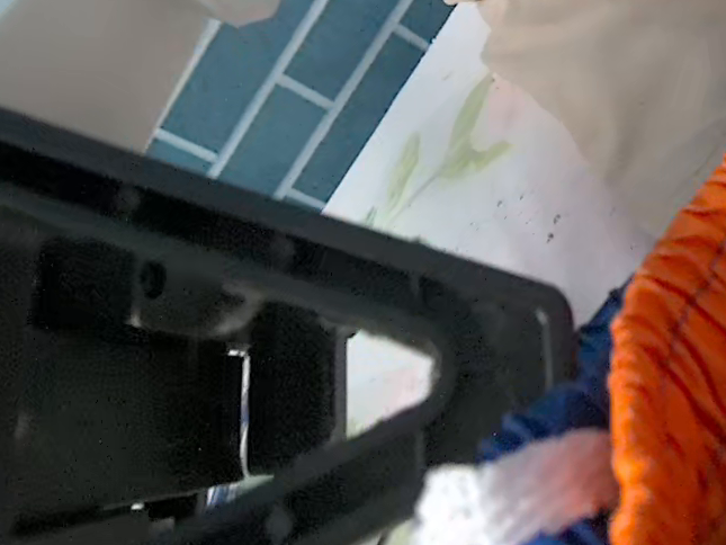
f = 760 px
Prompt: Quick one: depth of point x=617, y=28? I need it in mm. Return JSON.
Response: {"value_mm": 256}

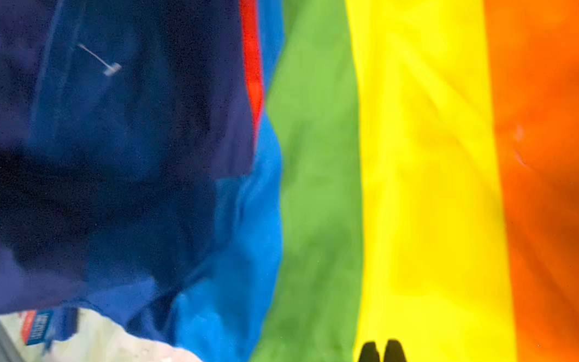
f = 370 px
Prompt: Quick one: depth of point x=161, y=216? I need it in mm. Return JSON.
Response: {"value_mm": 240}

